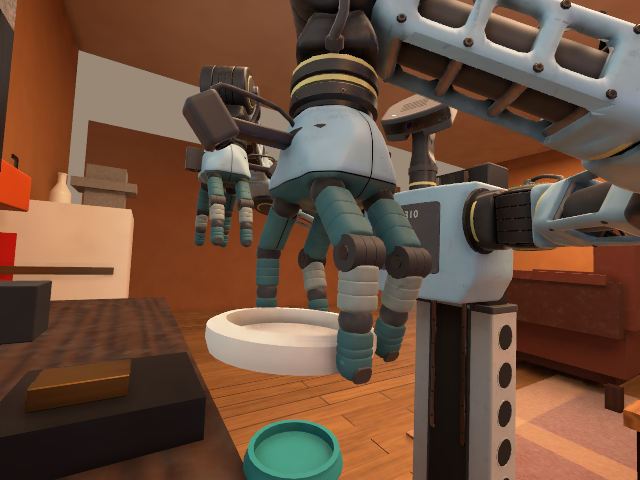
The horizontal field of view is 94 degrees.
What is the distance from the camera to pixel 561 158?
4461mm

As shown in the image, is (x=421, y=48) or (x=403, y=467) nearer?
(x=421, y=48)

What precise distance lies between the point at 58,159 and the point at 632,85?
124.69 inches

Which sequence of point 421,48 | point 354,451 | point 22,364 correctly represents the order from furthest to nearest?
point 354,451, point 22,364, point 421,48

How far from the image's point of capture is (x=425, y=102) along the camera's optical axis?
64.0 cm

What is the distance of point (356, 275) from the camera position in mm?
128

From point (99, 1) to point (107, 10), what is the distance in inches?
3.13

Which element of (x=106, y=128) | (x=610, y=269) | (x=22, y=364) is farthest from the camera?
(x=106, y=128)

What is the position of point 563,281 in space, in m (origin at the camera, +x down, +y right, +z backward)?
(0.321, 1.881, -2.294)

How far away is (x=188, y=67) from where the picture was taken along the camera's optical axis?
289.9 cm

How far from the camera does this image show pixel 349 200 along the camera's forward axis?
0.493 ft

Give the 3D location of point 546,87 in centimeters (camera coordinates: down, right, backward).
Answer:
(-8.7, 12.9, -16.9)

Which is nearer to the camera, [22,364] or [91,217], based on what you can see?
[22,364]

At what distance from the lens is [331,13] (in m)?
0.18

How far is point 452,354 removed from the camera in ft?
2.37

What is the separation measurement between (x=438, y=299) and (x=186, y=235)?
4.96 metres

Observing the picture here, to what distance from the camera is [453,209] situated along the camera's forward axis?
22.00 inches

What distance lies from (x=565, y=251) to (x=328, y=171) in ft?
18.12

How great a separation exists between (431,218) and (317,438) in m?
0.42

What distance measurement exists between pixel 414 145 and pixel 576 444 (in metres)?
2.04

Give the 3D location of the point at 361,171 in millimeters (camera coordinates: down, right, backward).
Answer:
(-37, 22, -160)

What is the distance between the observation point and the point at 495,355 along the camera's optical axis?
0.65 m
